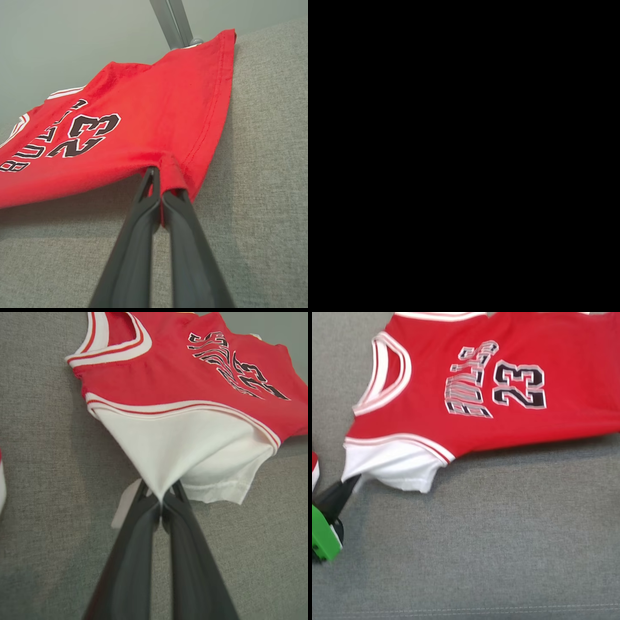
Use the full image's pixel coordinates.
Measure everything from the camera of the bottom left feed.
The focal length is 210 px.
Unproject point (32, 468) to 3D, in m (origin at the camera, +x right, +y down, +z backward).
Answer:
(-0.076, 0.001, -0.130)

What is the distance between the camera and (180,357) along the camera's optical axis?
0.22m

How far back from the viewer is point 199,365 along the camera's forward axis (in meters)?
0.23

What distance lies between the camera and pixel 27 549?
0.12m

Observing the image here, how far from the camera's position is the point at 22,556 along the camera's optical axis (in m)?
0.12

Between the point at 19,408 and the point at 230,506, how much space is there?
0.19 metres

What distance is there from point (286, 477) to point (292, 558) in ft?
0.29

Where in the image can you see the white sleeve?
(176, 449)

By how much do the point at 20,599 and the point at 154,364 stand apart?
20.5 cm

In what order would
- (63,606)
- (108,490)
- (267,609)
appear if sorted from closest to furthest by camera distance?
(63,606), (108,490), (267,609)

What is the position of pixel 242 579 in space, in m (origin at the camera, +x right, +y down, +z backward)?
(0.075, 0.096, -0.177)

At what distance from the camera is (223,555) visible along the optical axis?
0.573 ft

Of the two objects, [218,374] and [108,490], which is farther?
[218,374]

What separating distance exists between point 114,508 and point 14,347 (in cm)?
14.4

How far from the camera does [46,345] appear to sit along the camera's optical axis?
0.17 m

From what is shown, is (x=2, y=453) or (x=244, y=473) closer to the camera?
(x=2, y=453)

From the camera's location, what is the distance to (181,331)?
240mm

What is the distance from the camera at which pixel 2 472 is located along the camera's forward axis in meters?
0.11
